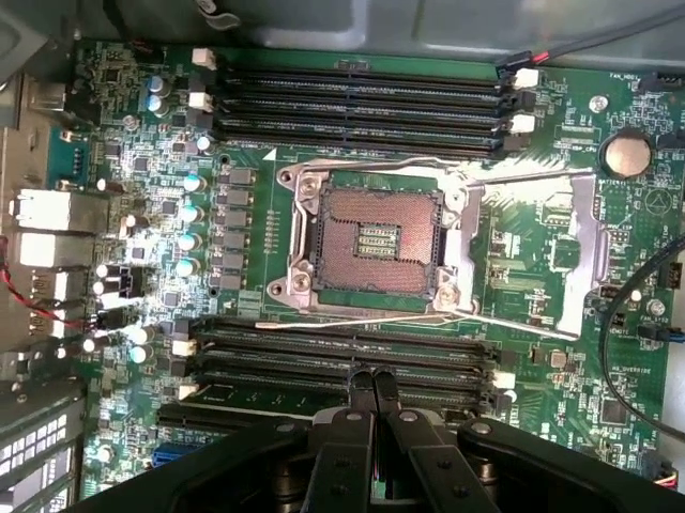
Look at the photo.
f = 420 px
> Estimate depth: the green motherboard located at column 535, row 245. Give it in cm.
approx. 20cm
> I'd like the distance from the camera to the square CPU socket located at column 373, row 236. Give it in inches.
approx. 8in
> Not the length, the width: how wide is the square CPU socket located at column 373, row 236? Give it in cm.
approx. 6cm
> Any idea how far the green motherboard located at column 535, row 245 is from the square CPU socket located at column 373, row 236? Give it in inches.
approx. 3in
